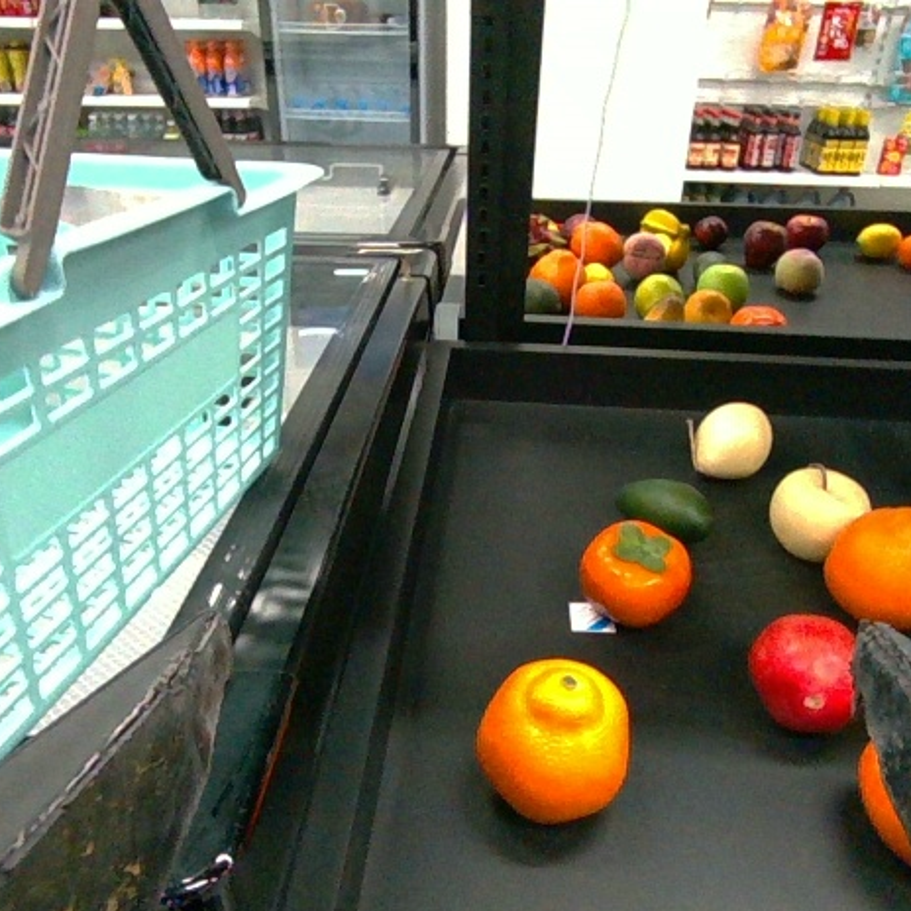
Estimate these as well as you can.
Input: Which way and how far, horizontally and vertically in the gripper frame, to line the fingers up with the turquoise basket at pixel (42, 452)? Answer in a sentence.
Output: Aligning the claw with the turquoise basket at pixel (42, 452) in the end effector's frame takes 16.7 centimetres to the left and 6.6 centimetres down.
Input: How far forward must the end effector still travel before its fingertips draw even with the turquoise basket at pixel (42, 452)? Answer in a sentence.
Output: The turquoise basket at pixel (42, 452) lies ahead of the gripper tips, along the gripper axis, by 17.7 centimetres.
